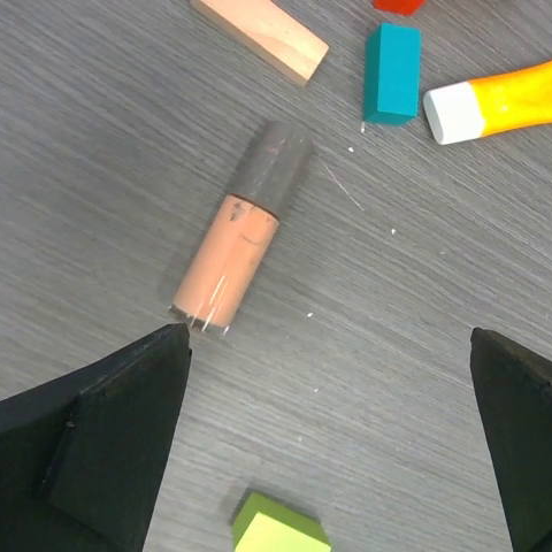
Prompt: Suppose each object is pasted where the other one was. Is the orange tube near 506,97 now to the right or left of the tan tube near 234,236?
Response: left

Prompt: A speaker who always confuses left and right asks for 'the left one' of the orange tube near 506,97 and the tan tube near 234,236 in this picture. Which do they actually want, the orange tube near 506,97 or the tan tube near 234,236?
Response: the orange tube

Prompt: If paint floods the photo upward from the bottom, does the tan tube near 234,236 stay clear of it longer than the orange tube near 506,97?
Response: no

